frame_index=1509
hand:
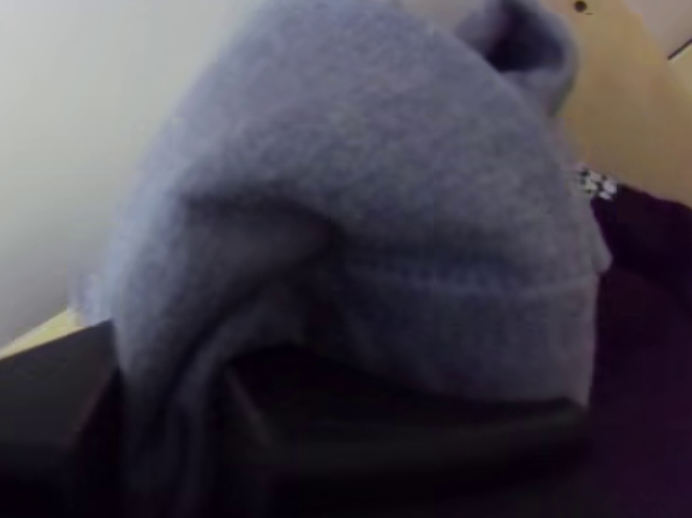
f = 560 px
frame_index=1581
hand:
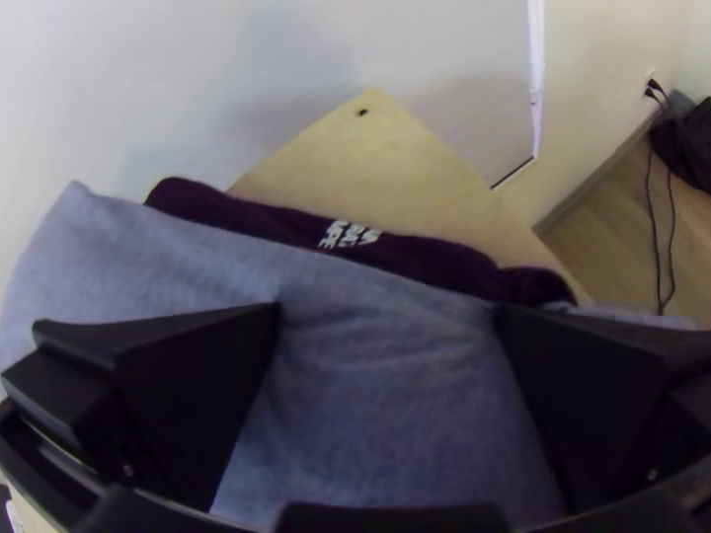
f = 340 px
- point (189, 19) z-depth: 18.5 cm
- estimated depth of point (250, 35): 22.0 cm
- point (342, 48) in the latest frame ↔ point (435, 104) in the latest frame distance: 14.8 cm
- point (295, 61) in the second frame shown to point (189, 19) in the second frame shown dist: 10.7 cm
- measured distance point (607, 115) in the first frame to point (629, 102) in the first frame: 1.3 cm
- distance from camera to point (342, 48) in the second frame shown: 26.6 cm
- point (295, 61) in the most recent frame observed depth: 25.9 cm
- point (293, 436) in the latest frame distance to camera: 9.3 cm
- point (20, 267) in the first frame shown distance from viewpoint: 50.2 cm
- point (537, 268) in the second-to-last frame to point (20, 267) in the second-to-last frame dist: 55.3 cm
